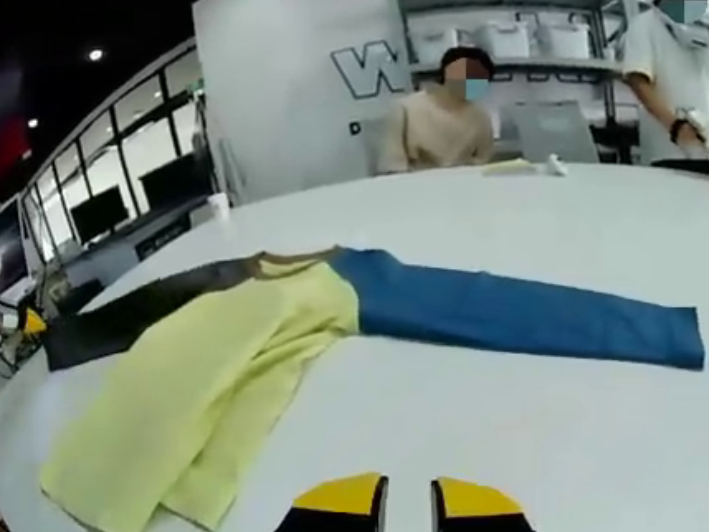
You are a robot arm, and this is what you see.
Guess how far the spot at pixel (594, 299) is from the lens. I need it in m. Return JSON.
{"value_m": 0.27}
Guess how far the spot at pixel (366, 61) is from the lens. I need it in m. Return JSON.
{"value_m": 2.42}
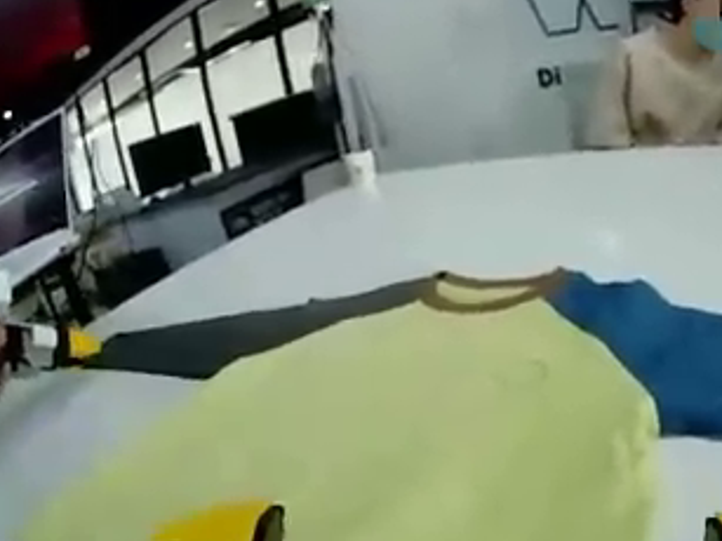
Guess how far the spot at pixel (591, 219) is from the lens. I need it in m. Return JSON.
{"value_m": 0.58}
Guess how far the spot at pixel (83, 130) is from the lens. I need it in m. Return JSON.
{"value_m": 5.63}
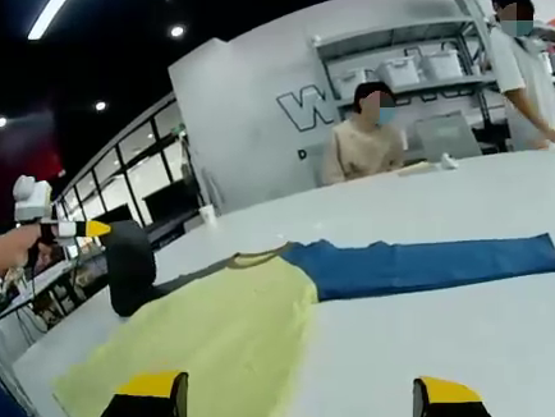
Guess how far the spot at pixel (124, 248) is from the lens. I need it in m. Return JSON.
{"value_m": 0.42}
Guess how far the spot at pixel (344, 334) is from the lens. I need it in m. Return JSON.
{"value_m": 0.23}
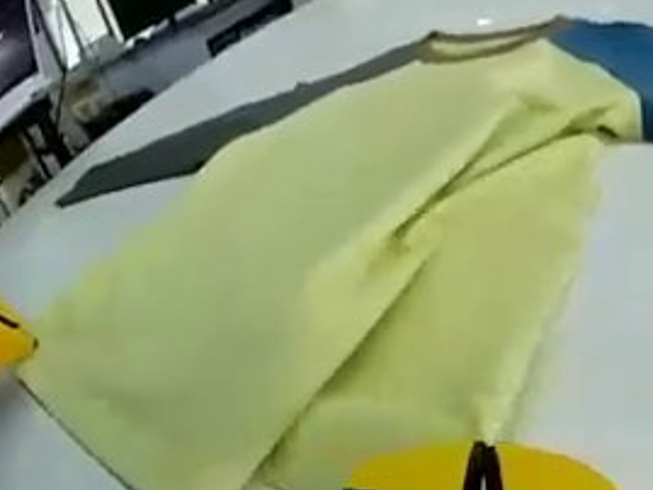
Guess how far the spot at pixel (498, 229) is from the lens. I need it in m. Return JSON.
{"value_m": 0.20}
Guess how far the spot at pixel (610, 146) is from the lens. I need it in m. Return JSON.
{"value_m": 0.22}
